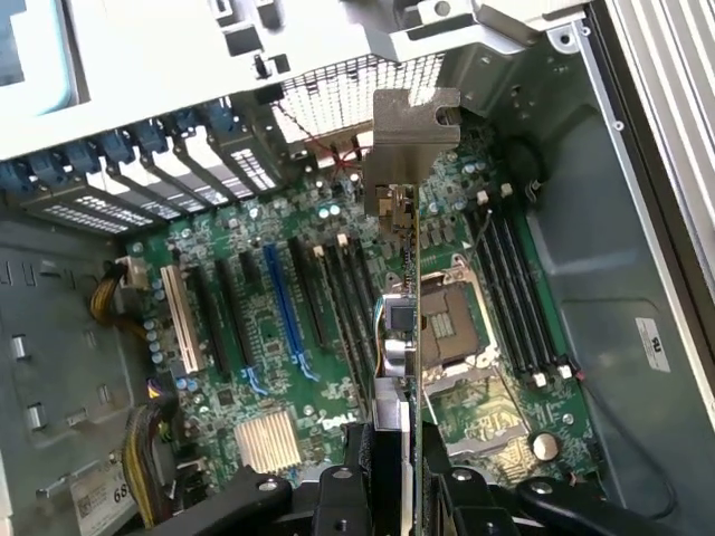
The Euclidean distance from the spot at (651, 507) to the green motherboard at (279, 369) measures 275 mm.
Taking depth into account, the spot at (72, 127) and the spot at (446, 212) are 260 mm apart.
The spot at (446, 212) lies at roughly 360 mm from the camera.
The green motherboard at (279, 369) has a depth from the camera of 352 mm.
The spot at (72, 127) sits 214 mm from the camera.
The distance from the camera to the spot at (136, 298) is 357 mm.
